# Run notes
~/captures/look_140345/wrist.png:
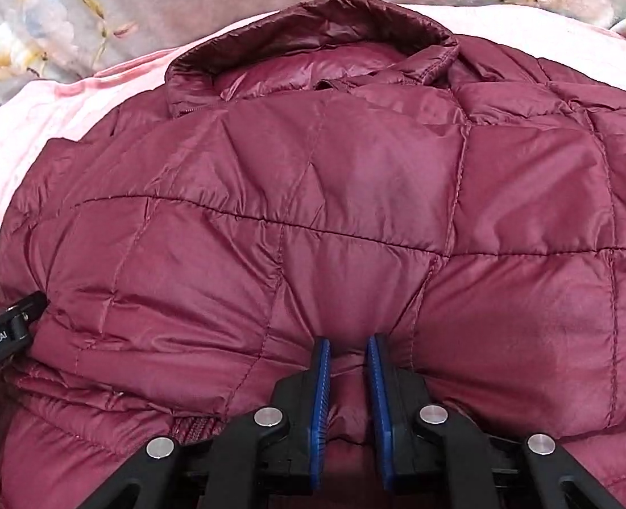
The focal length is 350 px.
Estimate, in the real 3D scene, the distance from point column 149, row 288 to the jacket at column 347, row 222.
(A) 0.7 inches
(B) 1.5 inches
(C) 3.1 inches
(C) 3.1 inches
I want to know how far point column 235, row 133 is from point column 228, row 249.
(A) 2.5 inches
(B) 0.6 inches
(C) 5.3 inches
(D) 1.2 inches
(A) 2.5 inches
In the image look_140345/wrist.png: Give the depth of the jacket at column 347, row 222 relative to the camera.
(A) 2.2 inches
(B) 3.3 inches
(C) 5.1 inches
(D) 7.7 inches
(C) 5.1 inches
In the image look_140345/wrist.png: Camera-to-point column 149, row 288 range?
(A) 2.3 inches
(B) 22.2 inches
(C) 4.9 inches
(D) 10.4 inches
(C) 4.9 inches
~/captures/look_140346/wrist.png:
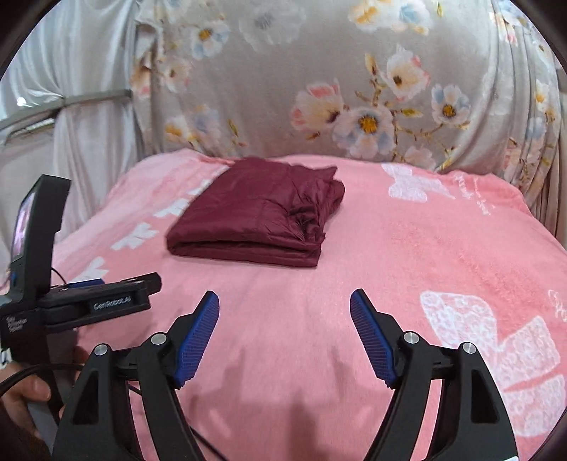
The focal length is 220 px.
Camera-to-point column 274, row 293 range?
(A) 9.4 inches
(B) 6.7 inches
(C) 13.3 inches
(A) 9.4 inches
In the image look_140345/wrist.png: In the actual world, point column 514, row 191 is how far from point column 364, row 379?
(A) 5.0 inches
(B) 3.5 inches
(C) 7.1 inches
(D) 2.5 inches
(B) 3.5 inches
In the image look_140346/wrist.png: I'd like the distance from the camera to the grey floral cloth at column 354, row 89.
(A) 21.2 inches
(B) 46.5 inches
(A) 21.2 inches
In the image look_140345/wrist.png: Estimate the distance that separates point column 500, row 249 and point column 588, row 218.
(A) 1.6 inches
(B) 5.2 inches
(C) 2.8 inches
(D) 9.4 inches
(A) 1.6 inches
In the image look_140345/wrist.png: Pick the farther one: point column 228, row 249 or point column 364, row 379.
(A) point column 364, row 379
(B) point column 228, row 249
(B) point column 228, row 249
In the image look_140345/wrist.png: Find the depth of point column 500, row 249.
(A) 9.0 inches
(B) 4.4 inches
(B) 4.4 inches
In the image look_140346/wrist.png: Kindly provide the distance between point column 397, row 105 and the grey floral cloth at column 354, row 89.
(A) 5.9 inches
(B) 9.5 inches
(A) 5.9 inches
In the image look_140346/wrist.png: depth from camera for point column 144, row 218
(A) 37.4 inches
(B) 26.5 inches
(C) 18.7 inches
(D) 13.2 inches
(C) 18.7 inches
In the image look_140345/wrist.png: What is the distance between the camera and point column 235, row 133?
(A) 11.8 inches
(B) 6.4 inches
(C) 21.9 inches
(B) 6.4 inches
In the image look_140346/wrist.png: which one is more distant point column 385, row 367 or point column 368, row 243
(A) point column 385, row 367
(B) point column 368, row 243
(B) point column 368, row 243
